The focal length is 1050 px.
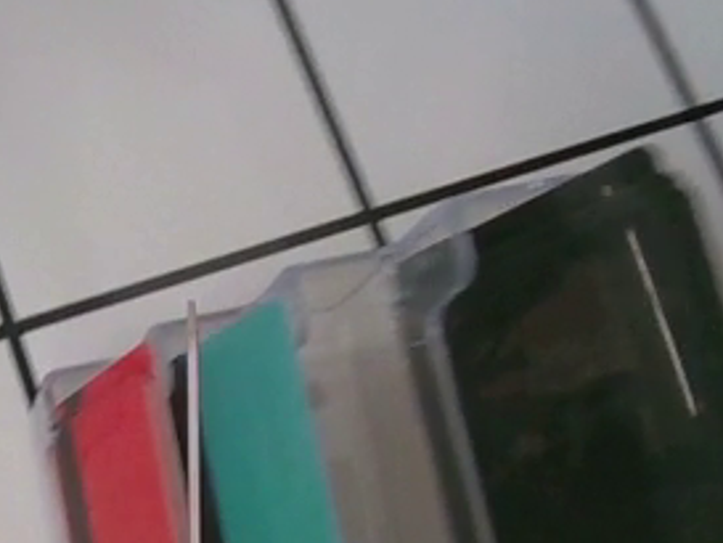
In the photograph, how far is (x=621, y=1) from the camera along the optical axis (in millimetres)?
329

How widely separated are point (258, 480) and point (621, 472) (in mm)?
65

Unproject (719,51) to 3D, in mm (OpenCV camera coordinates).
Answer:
(100, -61, 330)

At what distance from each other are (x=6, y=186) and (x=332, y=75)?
0.311 ft

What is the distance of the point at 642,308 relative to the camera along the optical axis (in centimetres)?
17.4

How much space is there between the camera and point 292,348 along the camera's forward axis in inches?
7.71

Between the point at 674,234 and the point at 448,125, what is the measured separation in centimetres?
13.4

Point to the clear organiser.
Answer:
(403, 425)

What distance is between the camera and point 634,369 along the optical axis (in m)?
0.17

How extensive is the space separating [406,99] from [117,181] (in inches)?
3.28

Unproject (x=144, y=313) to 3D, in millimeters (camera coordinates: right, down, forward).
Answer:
(-56, 11, 265)

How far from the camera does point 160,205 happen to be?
10.88 inches

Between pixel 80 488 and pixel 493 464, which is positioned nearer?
pixel 493 464

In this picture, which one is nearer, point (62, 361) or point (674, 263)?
point (674, 263)

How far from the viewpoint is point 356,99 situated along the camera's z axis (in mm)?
299

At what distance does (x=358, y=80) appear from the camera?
0.30 m

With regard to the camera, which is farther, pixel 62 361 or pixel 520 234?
pixel 62 361

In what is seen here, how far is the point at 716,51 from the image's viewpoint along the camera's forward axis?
32.9 cm
